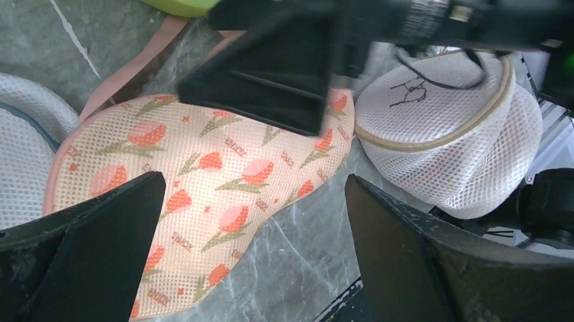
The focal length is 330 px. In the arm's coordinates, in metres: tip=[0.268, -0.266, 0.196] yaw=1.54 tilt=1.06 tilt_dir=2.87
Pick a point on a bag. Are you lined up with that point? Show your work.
Bag: at (205, 177)
Going straight down, the gripper lands at: (192, 179)
Offset right in the image ≈ 0.011 m
Offset up in the image ≈ 0.002 m
Image right, in the arm's axes = (cos(yaw), sin(yaw)) = (cos(1.54), sin(1.54)) = (0.031, 1.000)
Image up, in the arm's axes = (-sin(yaw), cos(yaw)) = (-1.000, 0.031)
Move = offset right · image right + offset up · image up = 0.011 · (0.031, 1.000) + 0.002 · (-1.000, 0.031) = (-0.002, 0.011) m
Target = tip + move = (0.268, -0.266) + (-0.002, 0.011) = (0.266, -0.255) m
Length of the move = √((-0.002)² + 0.011²) = 0.011 m
Lined up (within 0.02 m)? 0.011 < 0.02, so yes
